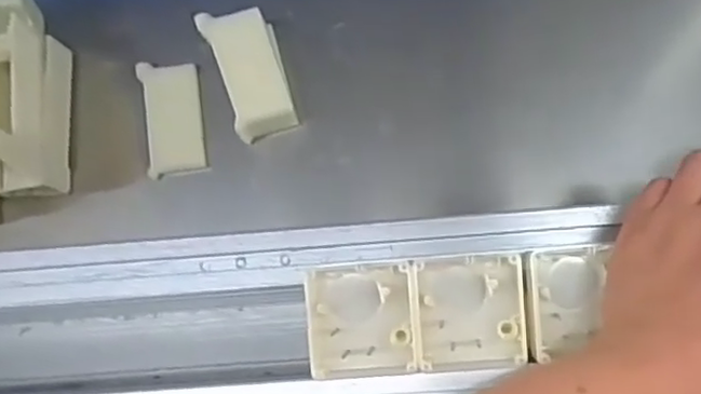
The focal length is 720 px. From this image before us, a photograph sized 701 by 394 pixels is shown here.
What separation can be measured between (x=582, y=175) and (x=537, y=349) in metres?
0.670

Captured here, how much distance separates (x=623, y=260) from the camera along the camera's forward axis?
29.4 cm

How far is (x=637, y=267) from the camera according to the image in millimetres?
288

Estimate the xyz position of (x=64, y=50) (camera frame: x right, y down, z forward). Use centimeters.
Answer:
(-18.8, -9.6, 51.7)

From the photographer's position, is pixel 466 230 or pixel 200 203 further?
pixel 200 203

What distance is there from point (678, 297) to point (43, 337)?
0.410 m

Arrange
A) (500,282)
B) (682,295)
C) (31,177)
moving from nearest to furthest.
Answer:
(682,295) → (500,282) → (31,177)

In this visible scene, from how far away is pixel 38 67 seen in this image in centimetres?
47.6

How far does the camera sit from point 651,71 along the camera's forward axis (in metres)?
0.825

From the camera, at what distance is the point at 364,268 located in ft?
1.085

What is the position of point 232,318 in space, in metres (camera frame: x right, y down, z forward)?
(-0.077, 0.083, 0.485)

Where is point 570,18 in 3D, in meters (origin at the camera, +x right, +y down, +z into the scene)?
(0.252, -0.200, 0.818)

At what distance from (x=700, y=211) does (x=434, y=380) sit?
144 millimetres

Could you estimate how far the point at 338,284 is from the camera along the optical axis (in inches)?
13.69

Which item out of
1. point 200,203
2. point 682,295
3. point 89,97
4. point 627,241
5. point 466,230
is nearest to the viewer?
point 682,295

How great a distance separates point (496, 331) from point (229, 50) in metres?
0.261

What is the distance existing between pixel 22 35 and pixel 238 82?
0.414 feet

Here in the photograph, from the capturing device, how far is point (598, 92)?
0.875 meters

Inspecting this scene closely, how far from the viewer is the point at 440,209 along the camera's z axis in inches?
38.30

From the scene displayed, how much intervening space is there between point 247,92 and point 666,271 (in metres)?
0.291

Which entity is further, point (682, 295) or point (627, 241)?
point (627, 241)

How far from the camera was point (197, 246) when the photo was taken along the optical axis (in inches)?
14.04
